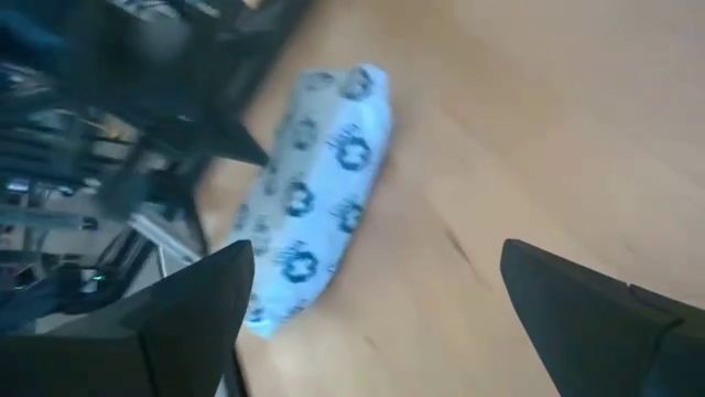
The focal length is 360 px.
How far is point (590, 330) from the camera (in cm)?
7.5
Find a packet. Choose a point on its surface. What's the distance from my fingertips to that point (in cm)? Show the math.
Where the fingertips would meet: at (386, 257), depth ≈ 10.9 cm
Packet: at (314, 189), depth ≈ 24.1 cm
Forward = object depth - fingertip depth = 24.1 - 10.9 = 13.2 cm
Right of the fingertips ≈ -3.6 cm
Down from the fingertips ≈ -2.4 cm
Straight-line distance = √(forward² + right² + down²) = √(13.2² + (-3.6)² + (-2.4)²) = 13.9 cm
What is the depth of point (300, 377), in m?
0.282
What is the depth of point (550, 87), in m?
0.198
